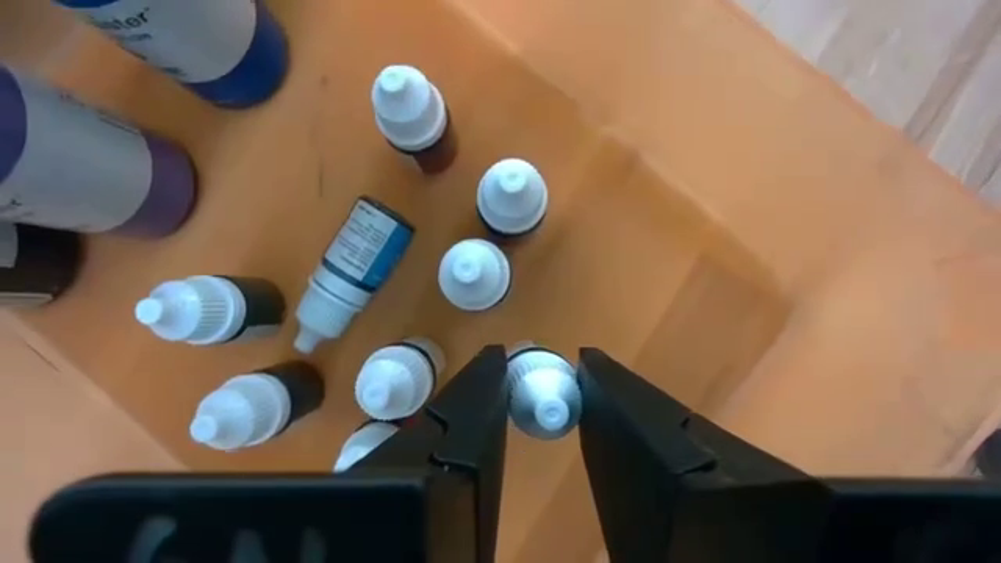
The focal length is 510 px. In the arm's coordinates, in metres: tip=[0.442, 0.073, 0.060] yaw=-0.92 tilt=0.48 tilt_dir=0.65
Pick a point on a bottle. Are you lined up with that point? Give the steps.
Bottle: at (541, 388)
Going straight down, the gripper lands at: (551, 374)
Error right in the image ~ -0.003 m
Error up in the image ~ -0.002 m
Image right, in the arm's axes = (cos(yaw), sin(yaw)) = (cos(-0.92), sin(-0.92)) = (0.606, -0.796)
Image up, in the arm's axes = (-sin(yaw), cos(yaw)) = (0.796, 0.606)
Move = error right * image right + error up * image up = -0.003 * (0.606, -0.796) + (-0.002) * (0.796, 0.606) = (-0.003, 0.001) m
Goal = tip + move = (0.442, 0.073) + (-0.003, 0.001) = (0.439, 0.074) m
Length of the move = sqrt((-0.003)**2 + 0.001**2) = 0.003 m
Lined up (within 0.02 m)? 0.003 < 0.02, so yes
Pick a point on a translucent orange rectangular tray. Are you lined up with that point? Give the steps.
Translucent orange rectangular tray: at (687, 204)
Going straight down, the gripper lands at: (551, 374)
Error right in the image ~ 0.047 m
Error up in the image ~ 0.051 m
Image right, in the arm's axes = (cos(yaw), sin(yaw)) = (cos(-0.92), sin(-0.92)) = (0.606, -0.796)
Image up, in the arm's axes = (-sin(yaw), cos(yaw)) = (0.796, 0.606)
Move = error right * image right + error up * image up = 0.047 * (0.606, -0.796) + 0.051 * (0.796, 0.606) = (0.069, -0.007) m
Goal = tip + move = (0.442, 0.073) + (0.069, -0.007) = (0.511, 0.066) m
Length of the move = sqrt(0.069**2 + (-0.007)**2) = 0.069 m
Lined up (within 0.02 m)? 0.069 >= 0.02, so no
